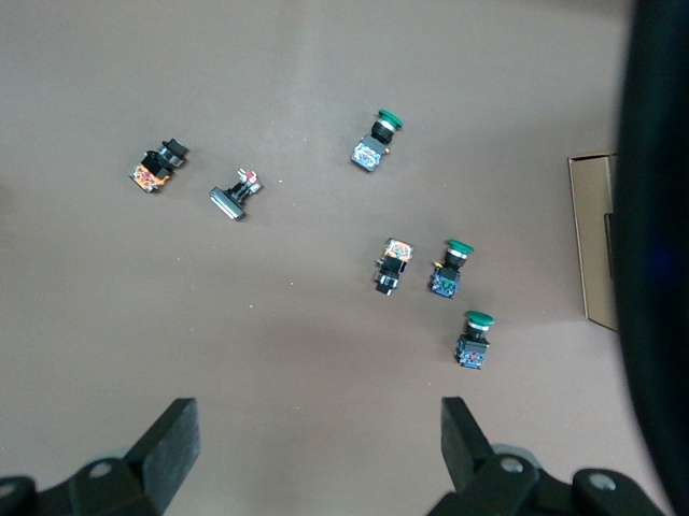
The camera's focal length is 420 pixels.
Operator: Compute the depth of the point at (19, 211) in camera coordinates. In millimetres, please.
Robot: about 574 mm
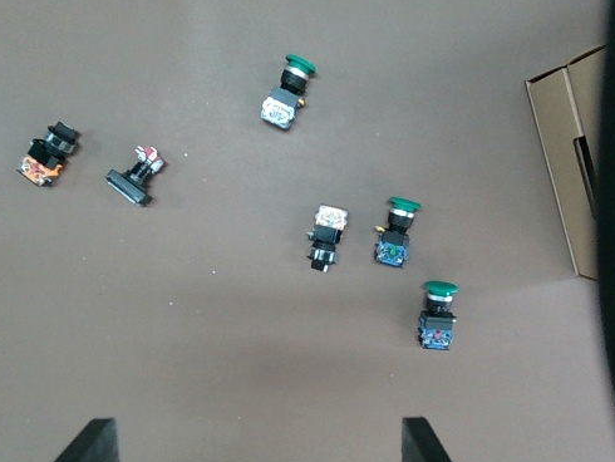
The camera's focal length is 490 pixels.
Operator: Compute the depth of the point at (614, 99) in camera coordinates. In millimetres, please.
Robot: about 286 mm
